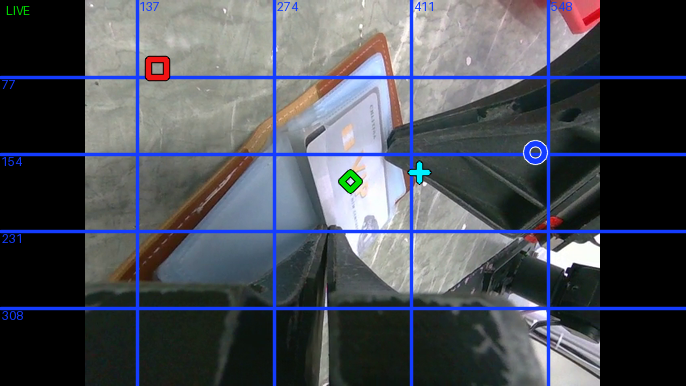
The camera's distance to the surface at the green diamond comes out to 15.9 centimeters.
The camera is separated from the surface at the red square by 10.1 centimeters.
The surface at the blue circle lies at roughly 14.7 centimeters from the camera.
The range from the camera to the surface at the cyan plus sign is 16.7 centimeters.
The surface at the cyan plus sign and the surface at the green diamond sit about 3.8 centimeters from each other.
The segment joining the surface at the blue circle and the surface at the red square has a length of 15.9 centimeters.
